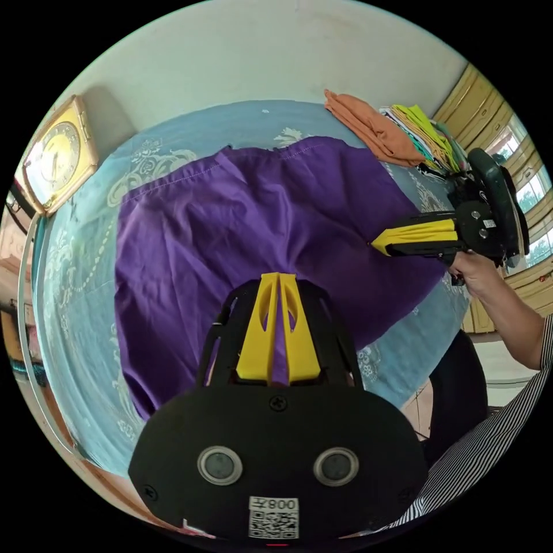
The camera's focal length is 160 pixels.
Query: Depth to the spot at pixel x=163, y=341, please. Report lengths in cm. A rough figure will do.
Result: Approximately 20 centimetres.
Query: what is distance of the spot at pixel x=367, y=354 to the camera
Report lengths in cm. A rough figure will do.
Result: Approximately 24 centimetres.
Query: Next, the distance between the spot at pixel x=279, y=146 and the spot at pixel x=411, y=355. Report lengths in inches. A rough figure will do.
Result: Approximately 23 inches.
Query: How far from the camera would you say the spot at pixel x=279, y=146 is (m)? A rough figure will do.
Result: Approximately 0.33 metres.
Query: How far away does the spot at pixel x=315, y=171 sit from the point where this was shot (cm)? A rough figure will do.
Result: Approximately 29 centimetres.
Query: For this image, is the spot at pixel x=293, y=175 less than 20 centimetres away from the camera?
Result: No.
